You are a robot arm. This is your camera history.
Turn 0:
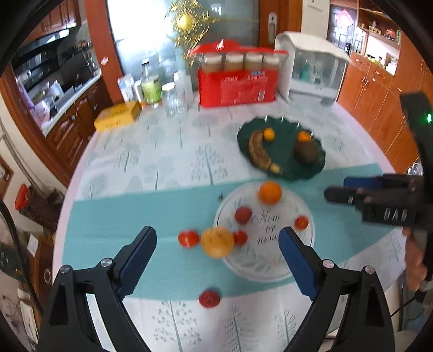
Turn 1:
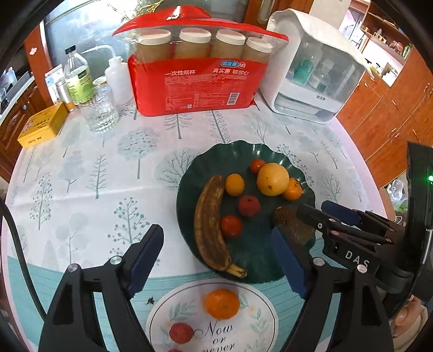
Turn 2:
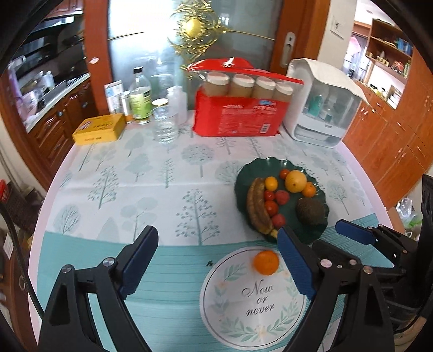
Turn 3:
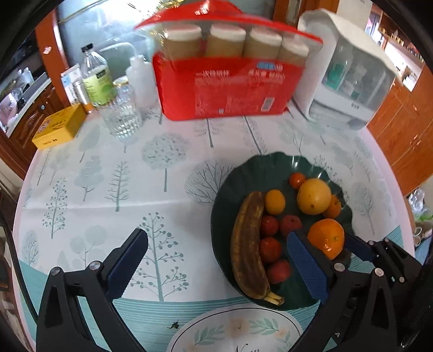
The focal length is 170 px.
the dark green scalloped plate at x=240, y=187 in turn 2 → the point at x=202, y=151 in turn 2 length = 158 mm.
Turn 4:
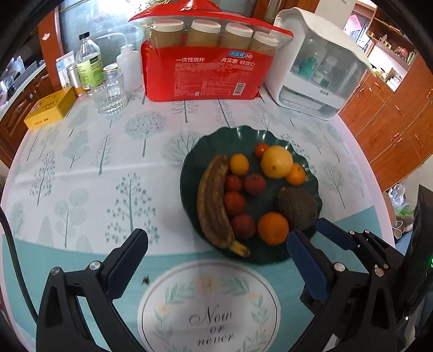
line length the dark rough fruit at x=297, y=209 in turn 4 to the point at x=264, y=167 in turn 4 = 86 mm.
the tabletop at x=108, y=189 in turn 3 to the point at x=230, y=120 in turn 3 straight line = 271 mm.
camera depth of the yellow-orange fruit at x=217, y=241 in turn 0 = 238 mm.
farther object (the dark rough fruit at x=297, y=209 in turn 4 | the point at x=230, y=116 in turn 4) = The point at x=230, y=116 in turn 4.
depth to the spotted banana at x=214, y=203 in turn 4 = 202 mm.
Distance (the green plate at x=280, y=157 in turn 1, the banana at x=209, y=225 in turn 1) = 194 mm.
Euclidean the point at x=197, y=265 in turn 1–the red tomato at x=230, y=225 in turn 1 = 76 mm.
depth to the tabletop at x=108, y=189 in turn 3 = 239 mm.
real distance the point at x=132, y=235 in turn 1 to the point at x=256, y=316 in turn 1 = 227 mm.
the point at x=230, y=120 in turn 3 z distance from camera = 331 mm.
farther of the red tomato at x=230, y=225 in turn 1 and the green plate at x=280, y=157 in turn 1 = The green plate.
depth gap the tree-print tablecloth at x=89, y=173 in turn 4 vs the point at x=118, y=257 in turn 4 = 155 mm.
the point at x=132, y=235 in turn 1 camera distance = 219 mm.
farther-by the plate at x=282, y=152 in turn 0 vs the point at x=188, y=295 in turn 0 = 165 mm.
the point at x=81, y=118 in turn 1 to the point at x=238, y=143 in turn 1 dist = 412 mm.
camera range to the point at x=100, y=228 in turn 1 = 212 mm.
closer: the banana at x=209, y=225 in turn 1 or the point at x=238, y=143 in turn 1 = The banana at x=209, y=225 in turn 1.
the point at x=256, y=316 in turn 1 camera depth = 188 mm.
